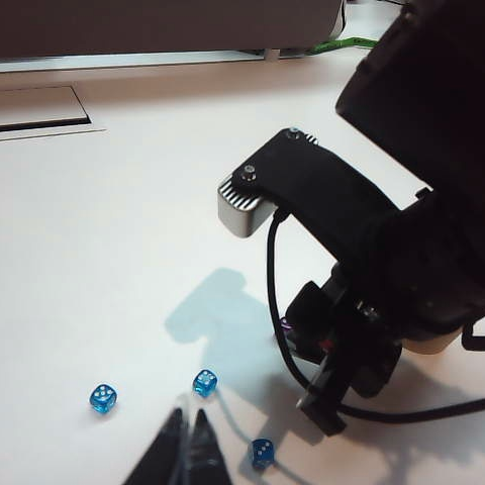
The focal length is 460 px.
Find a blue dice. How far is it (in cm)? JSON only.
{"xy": [204, 384], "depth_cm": 28.3}
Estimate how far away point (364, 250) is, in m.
0.211
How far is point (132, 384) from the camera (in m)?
0.286
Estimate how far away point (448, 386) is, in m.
0.321
